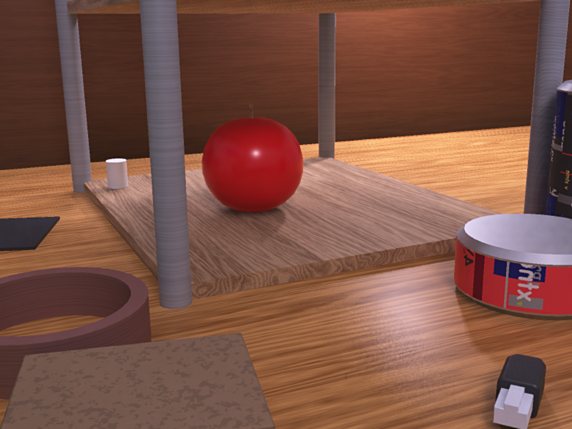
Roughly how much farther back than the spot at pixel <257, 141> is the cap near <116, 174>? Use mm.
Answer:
117 mm.
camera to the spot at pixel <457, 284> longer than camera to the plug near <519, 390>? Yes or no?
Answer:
Yes.
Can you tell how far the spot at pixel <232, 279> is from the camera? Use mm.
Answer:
382 mm.
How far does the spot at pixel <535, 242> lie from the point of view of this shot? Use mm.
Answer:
351 mm.
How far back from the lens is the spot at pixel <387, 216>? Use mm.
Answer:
500 mm.
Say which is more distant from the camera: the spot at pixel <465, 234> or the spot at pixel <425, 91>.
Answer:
The spot at pixel <425, 91>.
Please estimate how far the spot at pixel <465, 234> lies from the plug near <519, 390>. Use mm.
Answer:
130 mm.
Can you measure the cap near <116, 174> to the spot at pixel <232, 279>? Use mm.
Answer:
255 mm.
